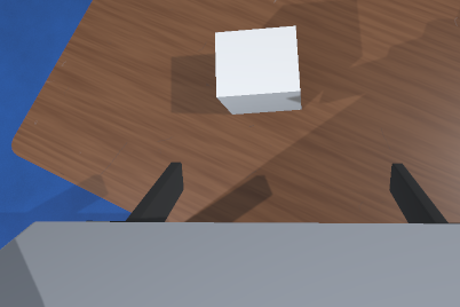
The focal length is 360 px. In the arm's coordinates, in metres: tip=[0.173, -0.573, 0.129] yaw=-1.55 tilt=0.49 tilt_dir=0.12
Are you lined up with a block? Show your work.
Block: at (258, 70)
Spot straight below the gripper: (292, 181)
Gap right in the picture ≈ -0.018 m
Gap up in the picture ≈ 0.059 m
Picture right, in the arm's axes = (cos(yaw), sin(yaw)) = (cos(-1.55), sin(-1.55)) = (0.021, -1.000)
Picture up, in the arm's axes = (-sin(yaw), cos(yaw)) = (1.000, 0.021)
Move = gap right · picture right + gap up · picture up = -0.018 · (0.021, -1.000) + 0.059 · (1.000, 0.021) = (0.059, 0.019) m
New position = tip + move = (0.173, -0.573) + (0.059, 0.019) = (0.232, -0.554) m
Length of the move = √(0.059² + 0.019²) = 0.062 m
Lined up (within 0.02 m)? 0.062 ≥ 0.02, so no
